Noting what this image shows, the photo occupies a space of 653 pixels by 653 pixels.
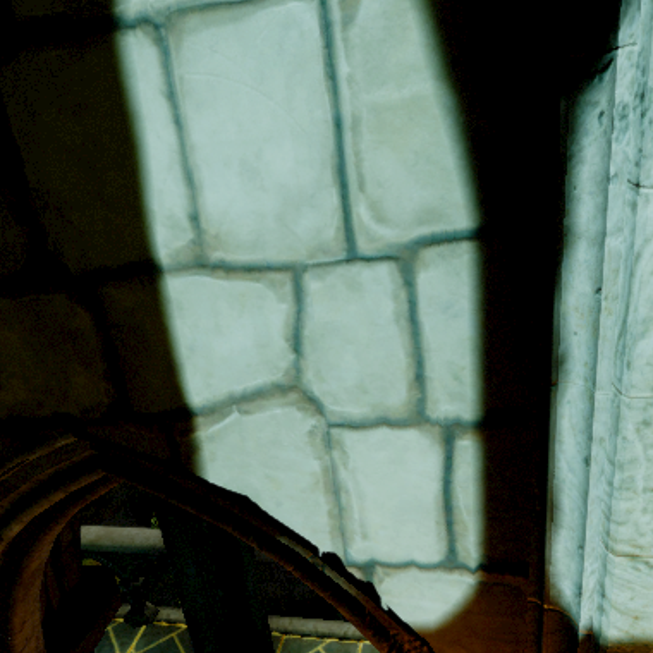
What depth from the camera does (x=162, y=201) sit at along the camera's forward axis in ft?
4.24

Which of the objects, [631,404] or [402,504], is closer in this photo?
[631,404]

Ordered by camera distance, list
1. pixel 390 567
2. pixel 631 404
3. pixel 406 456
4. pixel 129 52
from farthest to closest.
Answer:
pixel 390 567, pixel 406 456, pixel 129 52, pixel 631 404

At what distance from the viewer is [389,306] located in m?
1.27

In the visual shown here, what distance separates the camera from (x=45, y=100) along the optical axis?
1.27 meters

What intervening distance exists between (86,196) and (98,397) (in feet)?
1.77

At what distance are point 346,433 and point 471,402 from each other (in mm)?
323

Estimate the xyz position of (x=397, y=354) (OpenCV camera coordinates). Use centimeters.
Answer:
(16, 7, 129)

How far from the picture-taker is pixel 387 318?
4.19 feet

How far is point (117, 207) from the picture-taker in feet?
4.33

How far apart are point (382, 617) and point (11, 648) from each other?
1.85 metres

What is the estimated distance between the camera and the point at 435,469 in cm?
138

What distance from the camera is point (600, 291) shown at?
3.59 feet

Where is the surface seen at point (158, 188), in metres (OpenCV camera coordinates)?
(-0.39, -0.31, 1.29)

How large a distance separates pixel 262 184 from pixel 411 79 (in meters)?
0.37

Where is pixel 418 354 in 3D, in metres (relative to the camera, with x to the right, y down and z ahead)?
(0.21, 0.07, 1.31)

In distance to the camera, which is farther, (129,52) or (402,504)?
(402,504)

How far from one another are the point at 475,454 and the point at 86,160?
1.16 m

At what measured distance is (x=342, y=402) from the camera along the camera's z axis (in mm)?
1370

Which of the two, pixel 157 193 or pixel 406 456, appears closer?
pixel 157 193

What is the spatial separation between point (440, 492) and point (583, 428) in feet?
1.26

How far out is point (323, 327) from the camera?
131 centimetres

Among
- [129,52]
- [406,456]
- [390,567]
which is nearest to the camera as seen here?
[129,52]
